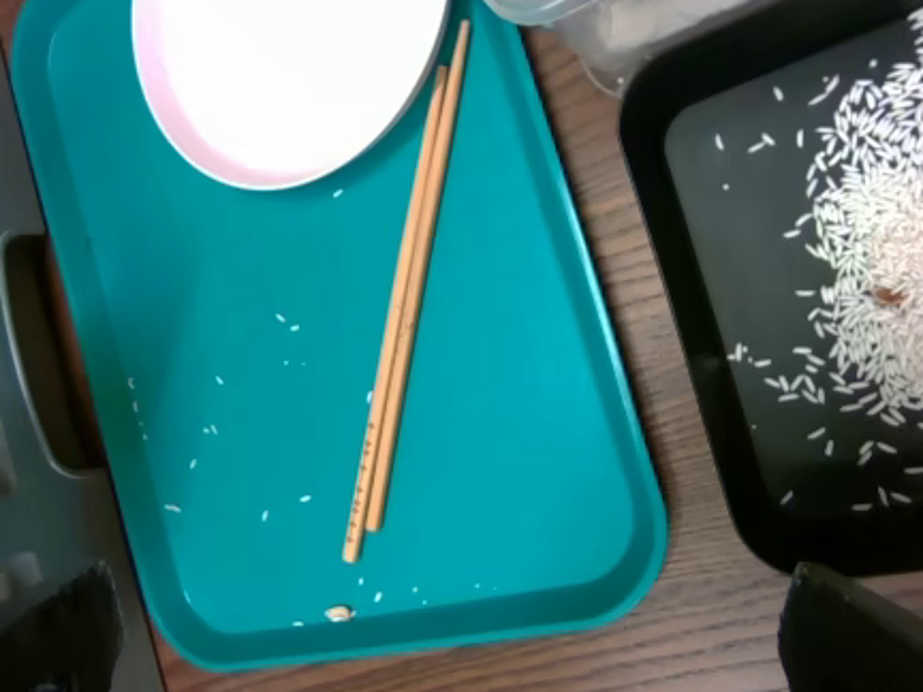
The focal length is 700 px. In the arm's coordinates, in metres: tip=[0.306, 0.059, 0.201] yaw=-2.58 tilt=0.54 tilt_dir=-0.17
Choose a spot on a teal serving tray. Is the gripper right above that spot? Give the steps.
Teal serving tray: pixel (227, 280)
Where the gripper would land: (657, 395)
Offset right in the image ≈ -0.225 m
Offset up in the image ≈ 0.048 m
Image right, in the arm's axes = (cos(yaw), sin(yaw)) = (cos(-2.58), sin(-2.58)) = (-0.846, -0.533)
Image up, in the arm's axes = (-sin(yaw), cos(yaw)) = (0.533, -0.846)
Move = offset right × image right + offset up × image up = -0.225 × (-0.846, -0.533) + 0.048 × (0.533, -0.846) = (0.216, 0.079) m
Target = tip + move = (0.306, 0.059) + (0.216, 0.079) = (0.522, 0.138) m
Length of the move = √(0.216² + 0.079²) = 0.230 m
Lined up (within 0.02 m)? 0.230 ≥ 0.02, so no
